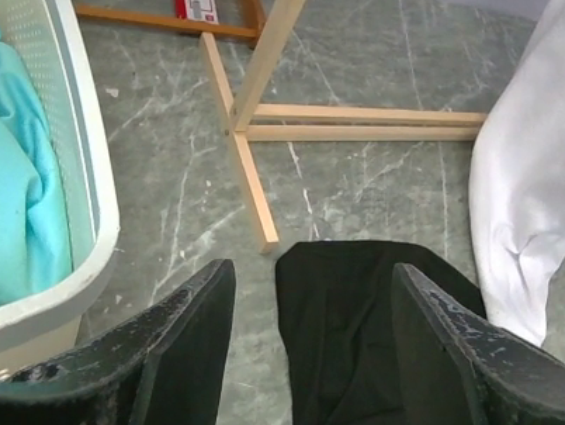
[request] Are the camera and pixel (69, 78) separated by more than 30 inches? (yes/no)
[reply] no
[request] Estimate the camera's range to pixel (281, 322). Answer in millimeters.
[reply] about 475 millimeters
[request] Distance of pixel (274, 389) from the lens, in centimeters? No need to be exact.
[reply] about 45 centimeters
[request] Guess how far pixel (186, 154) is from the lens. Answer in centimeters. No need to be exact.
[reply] about 55 centimeters
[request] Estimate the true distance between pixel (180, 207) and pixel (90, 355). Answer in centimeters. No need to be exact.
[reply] about 43 centimeters
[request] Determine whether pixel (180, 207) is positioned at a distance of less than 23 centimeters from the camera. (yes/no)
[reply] no
